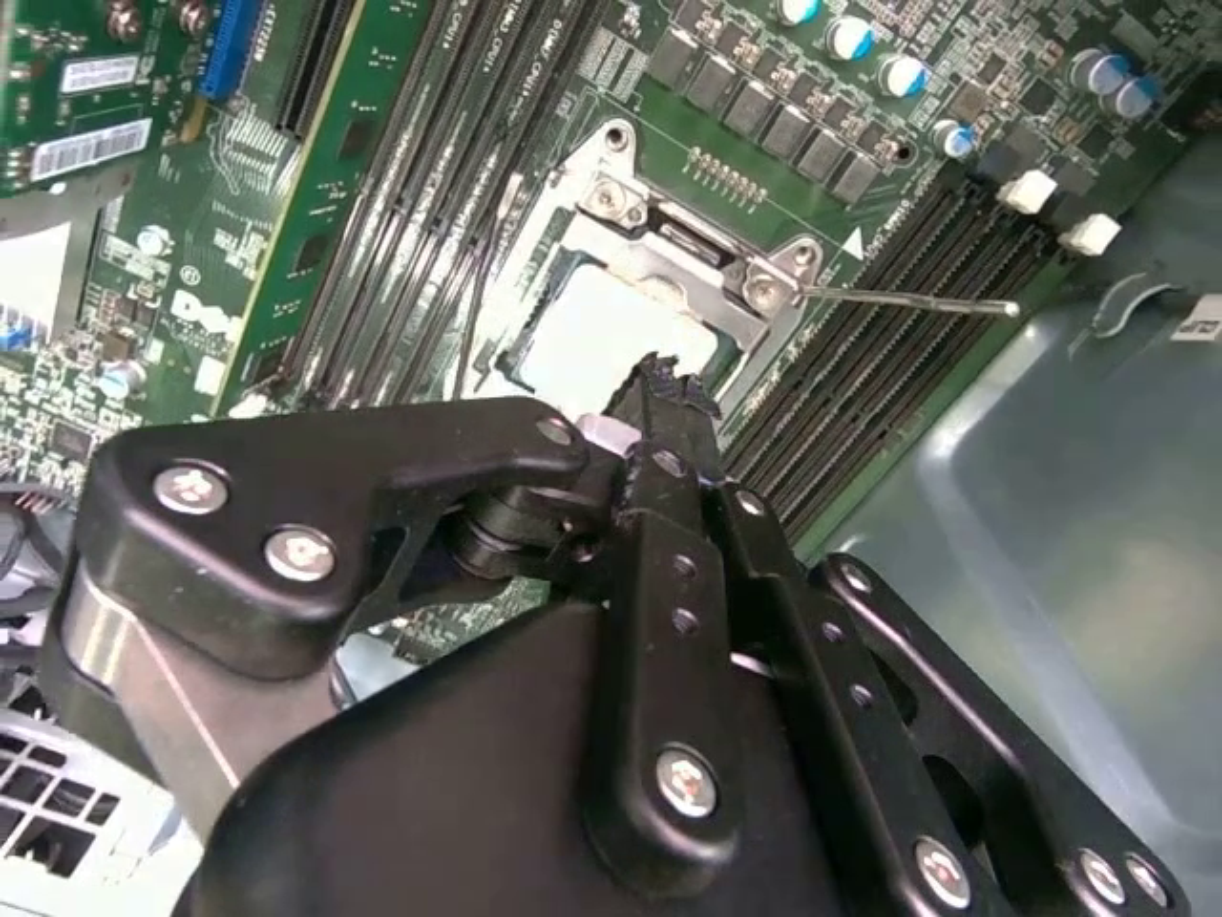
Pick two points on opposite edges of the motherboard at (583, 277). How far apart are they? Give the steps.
Physical size: about 26.2 cm
Opposite edges: (77, 277), (1066, 277)
Size in pixels = 1066 - 77 = 989 px
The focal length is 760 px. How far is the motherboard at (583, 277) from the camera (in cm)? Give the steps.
Depth = focal length * physical size / size in pixels = 760 * 26.2 / 989 = 20.1 cm
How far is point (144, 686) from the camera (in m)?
0.07
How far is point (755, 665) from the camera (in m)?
0.09
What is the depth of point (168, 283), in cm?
20.4
